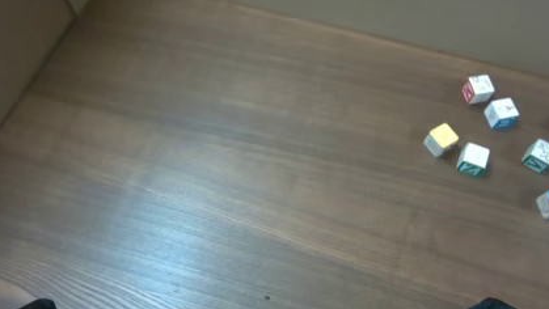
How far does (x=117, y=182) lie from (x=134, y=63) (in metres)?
0.221

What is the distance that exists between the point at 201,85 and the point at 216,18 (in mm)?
145

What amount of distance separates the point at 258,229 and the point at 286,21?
37.7cm

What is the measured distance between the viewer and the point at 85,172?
2.056 feet

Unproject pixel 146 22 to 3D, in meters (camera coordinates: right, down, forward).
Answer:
(-0.228, -0.234, 0.763)

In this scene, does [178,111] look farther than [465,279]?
Yes

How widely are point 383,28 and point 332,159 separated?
25.0 cm

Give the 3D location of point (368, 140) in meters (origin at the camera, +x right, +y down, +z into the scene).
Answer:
(0.139, -0.020, 0.631)

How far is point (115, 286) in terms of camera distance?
54.6 centimetres

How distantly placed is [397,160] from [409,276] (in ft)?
0.547

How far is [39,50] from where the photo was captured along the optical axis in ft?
2.350

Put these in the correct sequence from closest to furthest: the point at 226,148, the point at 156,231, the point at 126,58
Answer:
the point at 156,231 → the point at 226,148 → the point at 126,58

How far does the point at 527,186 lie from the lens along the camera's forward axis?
0.587m

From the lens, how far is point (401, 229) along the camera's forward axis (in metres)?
0.566

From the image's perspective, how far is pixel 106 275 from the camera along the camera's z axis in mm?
553

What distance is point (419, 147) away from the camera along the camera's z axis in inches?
24.49

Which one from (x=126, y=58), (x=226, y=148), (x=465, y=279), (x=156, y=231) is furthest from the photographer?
(x=126, y=58)

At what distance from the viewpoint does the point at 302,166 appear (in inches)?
24.21

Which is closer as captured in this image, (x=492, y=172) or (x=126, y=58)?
(x=492, y=172)

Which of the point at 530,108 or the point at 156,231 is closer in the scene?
the point at 156,231

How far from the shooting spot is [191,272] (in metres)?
0.550

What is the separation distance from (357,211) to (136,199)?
310mm

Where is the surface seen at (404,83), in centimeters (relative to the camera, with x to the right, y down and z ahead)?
(20.5, -11.2, 67.7)
